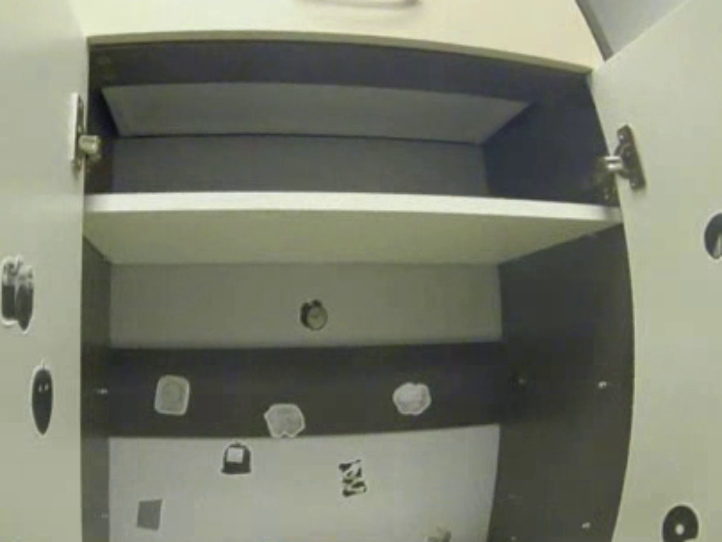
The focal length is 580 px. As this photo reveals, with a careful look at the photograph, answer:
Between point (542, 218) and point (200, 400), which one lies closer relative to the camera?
point (542, 218)

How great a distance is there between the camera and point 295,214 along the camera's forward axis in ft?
0.705

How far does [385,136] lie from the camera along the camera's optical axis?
0.367 metres

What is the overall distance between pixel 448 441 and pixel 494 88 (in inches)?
9.62

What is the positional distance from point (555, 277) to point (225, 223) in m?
0.190

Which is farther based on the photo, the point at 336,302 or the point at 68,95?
the point at 336,302

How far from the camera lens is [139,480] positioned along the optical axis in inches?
12.37

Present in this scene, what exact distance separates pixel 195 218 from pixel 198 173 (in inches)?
5.42

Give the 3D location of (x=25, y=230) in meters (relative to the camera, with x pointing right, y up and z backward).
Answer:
(-0.087, 0.013, -0.130)

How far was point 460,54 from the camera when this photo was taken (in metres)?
0.243

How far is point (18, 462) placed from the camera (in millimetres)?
118

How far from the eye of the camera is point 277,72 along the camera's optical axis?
9.95 inches

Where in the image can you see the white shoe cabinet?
[327,225]

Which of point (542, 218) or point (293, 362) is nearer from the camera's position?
point (542, 218)

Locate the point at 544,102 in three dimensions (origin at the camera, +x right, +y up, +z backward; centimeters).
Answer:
(11.1, 10.4, -30.1)

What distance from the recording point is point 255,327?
33.5cm

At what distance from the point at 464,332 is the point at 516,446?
3.51 inches

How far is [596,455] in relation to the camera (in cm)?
26.3
